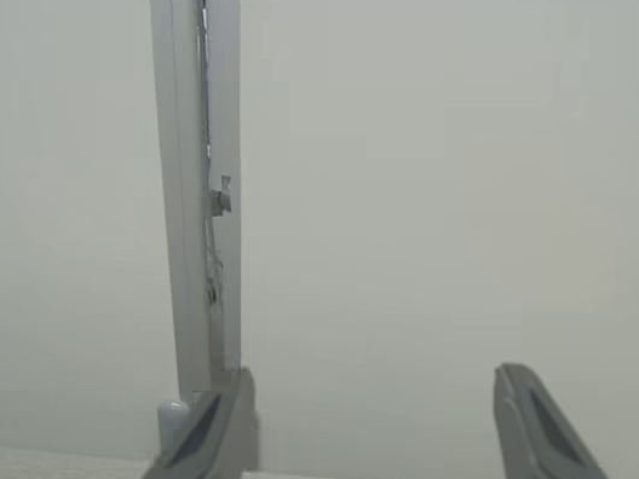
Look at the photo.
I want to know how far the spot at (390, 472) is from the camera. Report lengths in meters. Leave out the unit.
0.705
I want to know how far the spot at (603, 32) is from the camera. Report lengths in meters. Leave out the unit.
0.514
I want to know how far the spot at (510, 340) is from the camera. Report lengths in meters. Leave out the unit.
0.625
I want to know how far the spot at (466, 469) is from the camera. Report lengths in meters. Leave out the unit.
0.691
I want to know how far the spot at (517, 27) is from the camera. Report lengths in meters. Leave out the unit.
0.524
